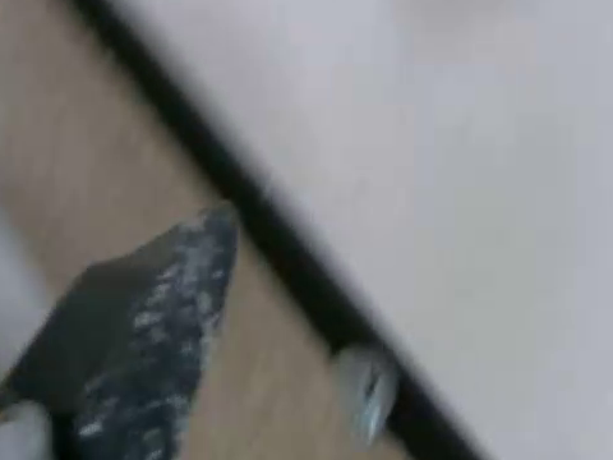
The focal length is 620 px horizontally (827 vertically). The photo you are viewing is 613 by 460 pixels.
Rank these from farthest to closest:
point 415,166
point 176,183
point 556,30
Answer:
point 176,183 → point 415,166 → point 556,30

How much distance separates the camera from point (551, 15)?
32.9 cm

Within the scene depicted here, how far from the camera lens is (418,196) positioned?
433 mm

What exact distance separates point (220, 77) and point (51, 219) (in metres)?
0.152

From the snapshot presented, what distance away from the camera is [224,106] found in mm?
547

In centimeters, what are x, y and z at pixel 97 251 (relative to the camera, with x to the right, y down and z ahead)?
(-15.4, 1.1, 50.1)

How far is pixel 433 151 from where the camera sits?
0.413m

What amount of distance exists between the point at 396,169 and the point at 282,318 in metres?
0.152

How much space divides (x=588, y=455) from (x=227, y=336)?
274 mm

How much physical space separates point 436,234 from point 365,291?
86 millimetres

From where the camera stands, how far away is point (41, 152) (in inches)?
20.78

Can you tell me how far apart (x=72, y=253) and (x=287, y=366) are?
0.172 m

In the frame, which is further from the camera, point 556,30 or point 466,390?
point 466,390

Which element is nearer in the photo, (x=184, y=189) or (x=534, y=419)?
(x=534, y=419)

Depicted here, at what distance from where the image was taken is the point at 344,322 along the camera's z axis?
51.8 centimetres

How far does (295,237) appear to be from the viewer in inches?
20.89

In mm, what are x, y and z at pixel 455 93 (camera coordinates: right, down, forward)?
(96, -66, 387)

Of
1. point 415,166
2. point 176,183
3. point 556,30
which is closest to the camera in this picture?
point 556,30

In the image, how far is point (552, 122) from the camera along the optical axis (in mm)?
348

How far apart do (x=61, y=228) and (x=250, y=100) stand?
15.8 cm

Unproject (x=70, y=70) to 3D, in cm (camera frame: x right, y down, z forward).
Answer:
(-20.2, -10.5, 58.2)

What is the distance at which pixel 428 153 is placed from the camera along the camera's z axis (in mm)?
417

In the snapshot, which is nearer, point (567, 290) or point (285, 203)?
point (567, 290)
